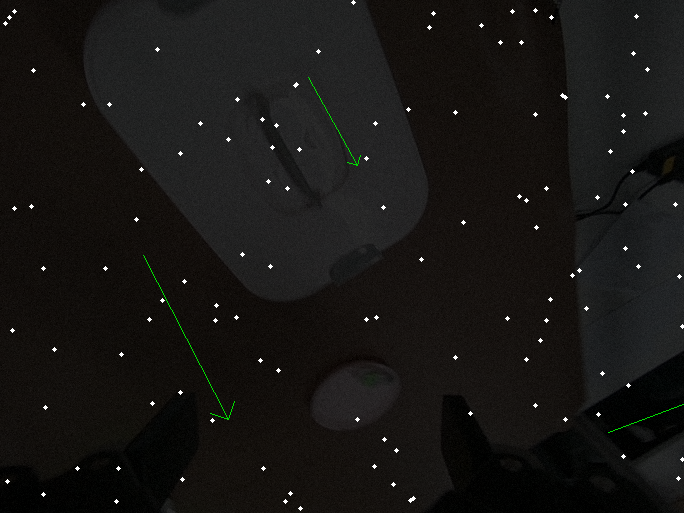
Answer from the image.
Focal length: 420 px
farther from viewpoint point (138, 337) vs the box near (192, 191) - point (138, 337)
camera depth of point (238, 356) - 0.694m
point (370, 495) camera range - 1.072m
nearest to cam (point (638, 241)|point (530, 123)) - point (530, 123)
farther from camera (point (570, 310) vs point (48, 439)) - point (570, 310)
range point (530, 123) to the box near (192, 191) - 0.530m
